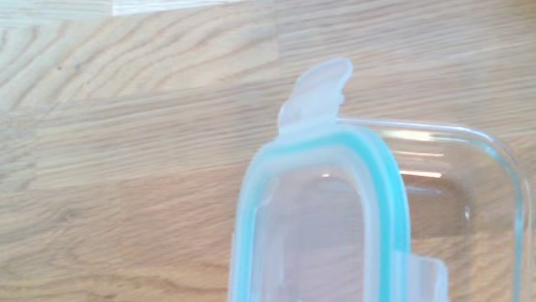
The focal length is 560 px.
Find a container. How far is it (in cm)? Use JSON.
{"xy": [328, 289], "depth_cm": 31.3}
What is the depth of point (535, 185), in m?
0.311
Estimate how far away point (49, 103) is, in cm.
34.0
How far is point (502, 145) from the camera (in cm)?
31.6
